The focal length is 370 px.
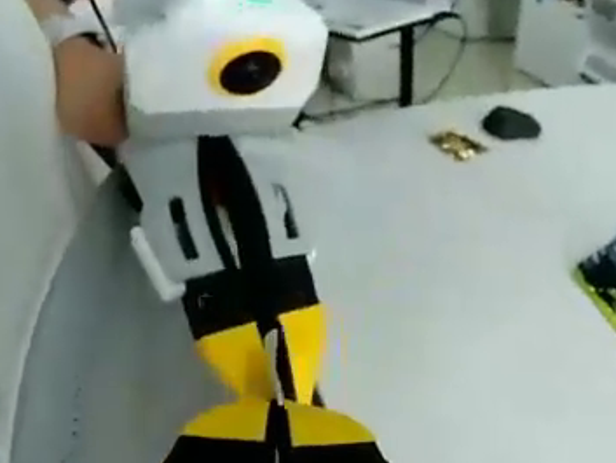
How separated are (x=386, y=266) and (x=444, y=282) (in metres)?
0.05

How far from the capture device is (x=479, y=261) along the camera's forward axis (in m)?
0.32

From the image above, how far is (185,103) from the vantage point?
118 mm

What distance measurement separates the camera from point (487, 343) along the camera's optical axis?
26.0cm

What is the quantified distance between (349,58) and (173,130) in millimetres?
1993

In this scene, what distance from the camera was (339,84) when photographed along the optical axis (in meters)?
2.05

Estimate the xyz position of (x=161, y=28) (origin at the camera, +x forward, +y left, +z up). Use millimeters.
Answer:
(99, 46, 65)

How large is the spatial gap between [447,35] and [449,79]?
119.7 centimetres

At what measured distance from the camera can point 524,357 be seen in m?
0.25

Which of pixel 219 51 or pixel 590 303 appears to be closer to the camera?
pixel 219 51

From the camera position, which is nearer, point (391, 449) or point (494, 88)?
point (391, 449)

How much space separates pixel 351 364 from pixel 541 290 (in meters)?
0.19

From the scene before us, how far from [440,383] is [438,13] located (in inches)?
23.70

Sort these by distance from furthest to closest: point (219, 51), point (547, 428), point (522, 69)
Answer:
point (522, 69) > point (547, 428) > point (219, 51)

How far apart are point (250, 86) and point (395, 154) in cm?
36.0

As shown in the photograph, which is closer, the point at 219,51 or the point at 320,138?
the point at 219,51

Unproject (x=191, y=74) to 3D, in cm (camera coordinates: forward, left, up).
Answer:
(10.7, 3.7, 5.1)

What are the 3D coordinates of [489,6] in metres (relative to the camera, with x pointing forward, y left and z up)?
(2.666, -1.729, 2.070)

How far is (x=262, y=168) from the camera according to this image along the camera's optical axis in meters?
0.16

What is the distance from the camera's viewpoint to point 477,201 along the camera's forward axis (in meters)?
0.38

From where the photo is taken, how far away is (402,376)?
0.25 m

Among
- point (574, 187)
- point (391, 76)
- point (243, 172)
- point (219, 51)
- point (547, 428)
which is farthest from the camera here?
point (391, 76)

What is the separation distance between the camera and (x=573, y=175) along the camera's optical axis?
15.74 inches
